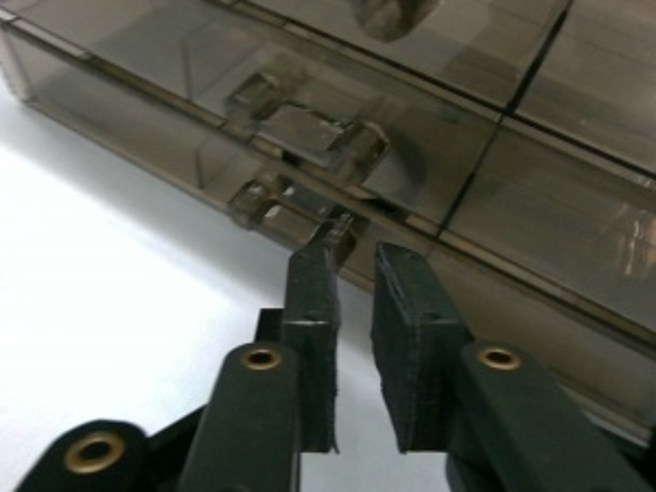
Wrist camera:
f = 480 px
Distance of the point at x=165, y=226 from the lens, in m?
Approx. 0.15 m
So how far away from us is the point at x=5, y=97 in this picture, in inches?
Approx. 7 in
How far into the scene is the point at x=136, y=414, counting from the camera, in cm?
Approx. 11 cm
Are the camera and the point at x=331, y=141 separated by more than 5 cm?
Yep
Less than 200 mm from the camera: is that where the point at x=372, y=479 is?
Yep
